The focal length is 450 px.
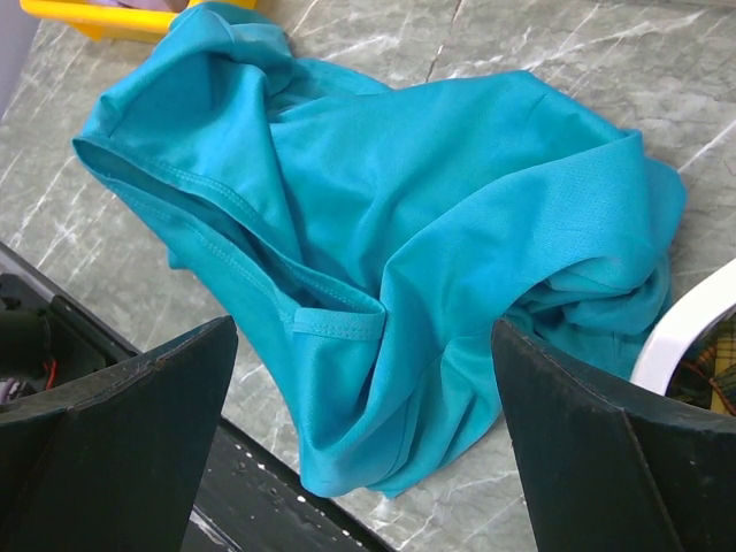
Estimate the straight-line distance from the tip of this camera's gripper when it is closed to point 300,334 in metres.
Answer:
0.096

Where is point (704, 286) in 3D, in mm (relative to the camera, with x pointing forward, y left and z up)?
(161, -118, -5)

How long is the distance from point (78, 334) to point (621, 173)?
1.479ft

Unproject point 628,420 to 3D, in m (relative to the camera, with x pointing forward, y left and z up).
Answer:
(0.069, -0.039, -0.023)

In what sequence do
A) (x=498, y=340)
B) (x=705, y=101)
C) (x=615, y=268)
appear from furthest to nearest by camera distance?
(x=705, y=101) > (x=615, y=268) > (x=498, y=340)

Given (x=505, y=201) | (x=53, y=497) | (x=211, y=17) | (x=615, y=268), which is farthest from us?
(x=211, y=17)

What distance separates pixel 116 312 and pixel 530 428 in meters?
0.404

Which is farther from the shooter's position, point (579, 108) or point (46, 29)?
point (46, 29)

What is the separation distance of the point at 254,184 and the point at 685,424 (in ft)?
0.846

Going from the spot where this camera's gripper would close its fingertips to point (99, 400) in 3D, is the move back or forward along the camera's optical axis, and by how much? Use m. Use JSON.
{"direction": "back", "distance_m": 0.070}

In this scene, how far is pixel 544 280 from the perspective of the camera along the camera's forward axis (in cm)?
20.6

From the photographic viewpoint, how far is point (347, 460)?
8.67 inches

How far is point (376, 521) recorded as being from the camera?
286 mm

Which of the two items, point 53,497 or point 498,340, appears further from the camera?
point 498,340

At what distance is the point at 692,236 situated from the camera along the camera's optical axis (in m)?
0.239

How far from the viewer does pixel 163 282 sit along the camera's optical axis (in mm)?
389

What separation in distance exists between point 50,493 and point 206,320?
12.19 inches

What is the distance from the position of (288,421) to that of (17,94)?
51.8 cm

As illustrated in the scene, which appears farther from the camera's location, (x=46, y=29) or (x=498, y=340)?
(x=46, y=29)

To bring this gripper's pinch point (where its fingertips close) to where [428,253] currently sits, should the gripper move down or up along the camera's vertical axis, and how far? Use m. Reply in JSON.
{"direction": "up", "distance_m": 0.029}

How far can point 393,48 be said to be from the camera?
1.076ft

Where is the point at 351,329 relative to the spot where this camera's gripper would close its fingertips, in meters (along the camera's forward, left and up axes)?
(0.082, 0.008, -0.010)

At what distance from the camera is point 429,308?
0.257m

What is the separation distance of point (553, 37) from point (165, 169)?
0.845ft

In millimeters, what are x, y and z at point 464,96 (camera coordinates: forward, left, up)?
(242, -47, 95)

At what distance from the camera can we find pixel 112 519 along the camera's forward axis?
0.271 feet

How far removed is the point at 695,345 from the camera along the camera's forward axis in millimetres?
194
